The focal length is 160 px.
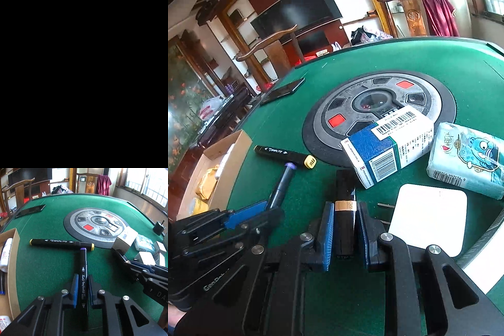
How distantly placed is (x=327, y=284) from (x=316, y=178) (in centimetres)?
10.4

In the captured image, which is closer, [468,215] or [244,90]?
[468,215]

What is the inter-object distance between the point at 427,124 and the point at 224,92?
3.593m

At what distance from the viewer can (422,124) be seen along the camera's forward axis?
108mm

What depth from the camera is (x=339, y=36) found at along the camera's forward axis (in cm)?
153.0

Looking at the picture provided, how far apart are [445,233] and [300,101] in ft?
1.084

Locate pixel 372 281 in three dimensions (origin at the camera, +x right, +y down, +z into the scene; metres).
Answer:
(0.025, 0.081, 0.090)

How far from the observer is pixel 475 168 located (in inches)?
3.26

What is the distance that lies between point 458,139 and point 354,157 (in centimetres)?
8.9

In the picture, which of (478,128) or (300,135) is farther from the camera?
(300,135)

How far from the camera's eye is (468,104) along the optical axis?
135mm

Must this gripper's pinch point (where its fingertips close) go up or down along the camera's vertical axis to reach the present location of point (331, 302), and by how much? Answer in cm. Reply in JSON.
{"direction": "down", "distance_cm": 6.6}

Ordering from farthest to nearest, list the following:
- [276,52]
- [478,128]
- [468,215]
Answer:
[276,52]
[478,128]
[468,215]

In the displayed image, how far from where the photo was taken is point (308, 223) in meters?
0.140

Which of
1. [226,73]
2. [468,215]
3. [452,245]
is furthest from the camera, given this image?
[226,73]

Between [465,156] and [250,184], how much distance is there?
0.261 metres

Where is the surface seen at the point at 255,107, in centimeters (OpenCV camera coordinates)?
(-26.3, -19.2, 44.1)

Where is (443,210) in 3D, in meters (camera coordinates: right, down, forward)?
(0.061, 0.024, 0.073)

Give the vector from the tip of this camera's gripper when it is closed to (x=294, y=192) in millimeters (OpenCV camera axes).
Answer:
(-53, -10, 40)

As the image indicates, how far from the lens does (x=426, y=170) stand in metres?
0.121

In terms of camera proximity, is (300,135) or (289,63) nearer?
(300,135)

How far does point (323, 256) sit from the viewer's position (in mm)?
68

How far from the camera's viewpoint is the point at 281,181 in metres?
0.168

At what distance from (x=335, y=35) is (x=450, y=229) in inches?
90.05

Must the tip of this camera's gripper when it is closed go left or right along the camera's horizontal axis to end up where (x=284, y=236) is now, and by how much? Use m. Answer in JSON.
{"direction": "left", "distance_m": 0.060}

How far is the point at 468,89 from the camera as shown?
0.485ft

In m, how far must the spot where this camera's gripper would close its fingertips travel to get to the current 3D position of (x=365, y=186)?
0.027
